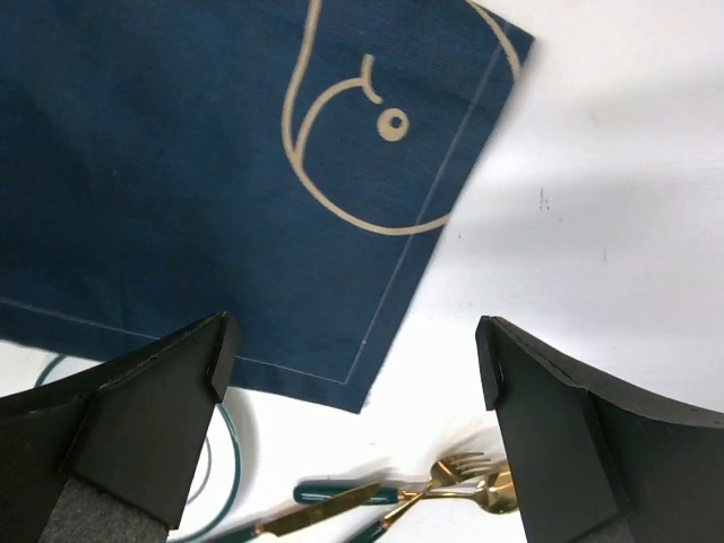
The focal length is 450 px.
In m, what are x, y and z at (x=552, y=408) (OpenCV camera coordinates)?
(0.038, 0.030, 0.093)

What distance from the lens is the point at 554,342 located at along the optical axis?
0.298 metres

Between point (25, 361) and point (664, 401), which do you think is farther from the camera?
point (25, 361)

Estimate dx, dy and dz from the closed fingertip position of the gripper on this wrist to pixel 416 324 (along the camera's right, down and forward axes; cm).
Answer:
(3.7, 2.0, 15.9)

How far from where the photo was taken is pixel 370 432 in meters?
0.329

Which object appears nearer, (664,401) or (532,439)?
(664,401)

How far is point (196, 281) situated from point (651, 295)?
1.017 ft

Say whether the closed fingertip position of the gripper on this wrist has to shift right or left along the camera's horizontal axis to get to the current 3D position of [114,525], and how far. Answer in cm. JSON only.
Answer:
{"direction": "left", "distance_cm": 4.5}

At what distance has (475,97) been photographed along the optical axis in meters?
0.272

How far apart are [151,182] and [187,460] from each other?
246 millimetres

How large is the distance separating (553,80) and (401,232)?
0.429 ft

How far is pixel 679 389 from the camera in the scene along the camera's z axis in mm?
293

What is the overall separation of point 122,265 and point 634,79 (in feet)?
1.190

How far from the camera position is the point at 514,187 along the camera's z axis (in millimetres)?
282

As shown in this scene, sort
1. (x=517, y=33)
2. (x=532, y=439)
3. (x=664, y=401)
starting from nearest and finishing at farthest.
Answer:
(x=664, y=401) → (x=532, y=439) → (x=517, y=33)

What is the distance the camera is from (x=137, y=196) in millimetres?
313

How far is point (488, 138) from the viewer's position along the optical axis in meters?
0.278

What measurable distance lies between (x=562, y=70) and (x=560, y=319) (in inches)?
6.15

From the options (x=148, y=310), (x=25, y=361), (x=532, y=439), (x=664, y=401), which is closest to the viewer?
(x=664, y=401)

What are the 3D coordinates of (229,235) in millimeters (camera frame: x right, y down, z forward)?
(-101, -23, 312)

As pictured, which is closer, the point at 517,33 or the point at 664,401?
the point at 664,401

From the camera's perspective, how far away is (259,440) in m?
0.344

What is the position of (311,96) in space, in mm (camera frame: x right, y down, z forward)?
(-39, -111, 285)

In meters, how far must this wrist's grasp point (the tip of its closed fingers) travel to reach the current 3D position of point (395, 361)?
0.174

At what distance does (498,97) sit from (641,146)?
0.092 metres

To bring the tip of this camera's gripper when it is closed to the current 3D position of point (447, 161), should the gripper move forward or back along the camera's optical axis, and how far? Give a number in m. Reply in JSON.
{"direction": "forward", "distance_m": 0.133}

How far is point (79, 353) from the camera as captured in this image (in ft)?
1.130
